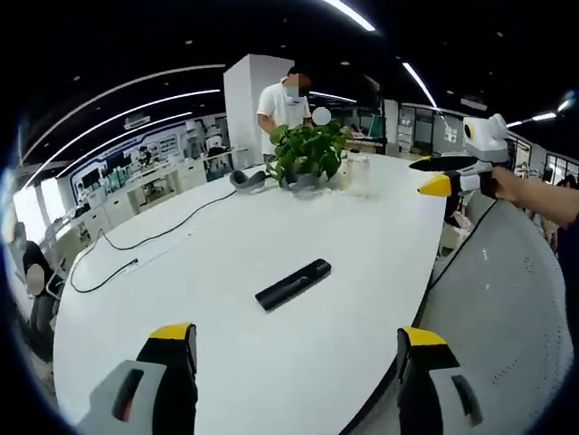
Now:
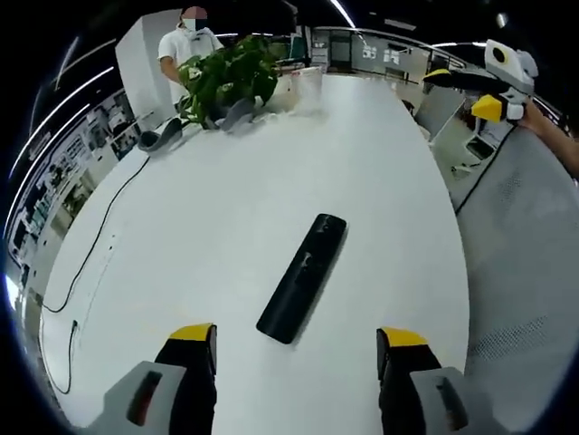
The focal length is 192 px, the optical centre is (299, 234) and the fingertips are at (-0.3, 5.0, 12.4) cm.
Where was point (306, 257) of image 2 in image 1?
[301, 278]
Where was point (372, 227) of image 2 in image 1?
[349, 275]
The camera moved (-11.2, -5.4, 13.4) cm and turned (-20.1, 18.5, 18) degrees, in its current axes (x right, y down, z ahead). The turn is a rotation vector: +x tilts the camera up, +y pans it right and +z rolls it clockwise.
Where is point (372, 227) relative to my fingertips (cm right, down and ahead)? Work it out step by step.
Match in image 1: (349, 275)
Lens distortion: small
With the camera's turn undone = (349, 275) rotated by (20.1, -18.5, -18) degrees = (286, 200)
Disparity in x = 286 - 372 = -86 px
Pixels from centre = 286 - 299 = -13 px
Depth = (focal length * move right - pixels from centre * move ahead) / disparity = (192 * (-11.2) - (-13) * 13.4) / (-86) = (-2150.4 - (-174.2)) / (-86) = -1976.2 / (-86) = 23.0 cm
Right of the camera ≈ 9.2 cm
Down from the camera ≈ -0.8 cm
Offset = (right, down, depth) - fingertips = (9.2, -0.8, 23.0) - (-0.3, 5.0, 12.4) = (9.5, -5.8, 10.6) cm
Between the fingers? no
